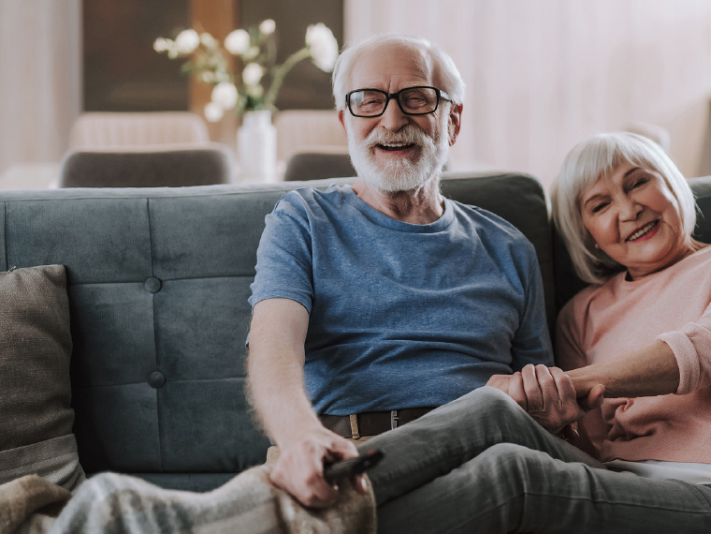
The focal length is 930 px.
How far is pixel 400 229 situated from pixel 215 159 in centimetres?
110

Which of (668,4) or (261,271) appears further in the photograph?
(668,4)

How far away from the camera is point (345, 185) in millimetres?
1668

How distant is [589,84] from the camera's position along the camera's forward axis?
4708 millimetres

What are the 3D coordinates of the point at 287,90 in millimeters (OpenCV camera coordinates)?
(-325, -850, 4490)

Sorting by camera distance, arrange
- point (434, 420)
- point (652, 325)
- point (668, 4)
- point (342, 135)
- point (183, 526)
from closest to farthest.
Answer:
1. point (183, 526)
2. point (434, 420)
3. point (652, 325)
4. point (342, 135)
5. point (668, 4)

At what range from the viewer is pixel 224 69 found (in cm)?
320

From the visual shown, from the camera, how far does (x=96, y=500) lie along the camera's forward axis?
3.30ft

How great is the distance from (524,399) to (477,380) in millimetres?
144

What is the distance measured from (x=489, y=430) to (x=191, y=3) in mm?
3621

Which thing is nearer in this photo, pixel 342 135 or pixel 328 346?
pixel 328 346

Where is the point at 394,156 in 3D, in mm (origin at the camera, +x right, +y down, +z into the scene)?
(67, -188, 1579)

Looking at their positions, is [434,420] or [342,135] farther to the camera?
[342,135]

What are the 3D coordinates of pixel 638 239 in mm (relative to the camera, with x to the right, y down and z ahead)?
(490, -48, 1576)

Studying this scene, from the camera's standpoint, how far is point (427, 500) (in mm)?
1144

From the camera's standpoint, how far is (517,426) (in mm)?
1266

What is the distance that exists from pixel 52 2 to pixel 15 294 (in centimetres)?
334

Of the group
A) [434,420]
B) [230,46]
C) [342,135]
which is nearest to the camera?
[434,420]

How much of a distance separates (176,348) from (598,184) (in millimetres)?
783

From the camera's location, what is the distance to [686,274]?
1.52 meters

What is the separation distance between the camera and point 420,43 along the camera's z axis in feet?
5.29

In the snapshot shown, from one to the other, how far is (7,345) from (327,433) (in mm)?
608

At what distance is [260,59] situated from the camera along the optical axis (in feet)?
14.5
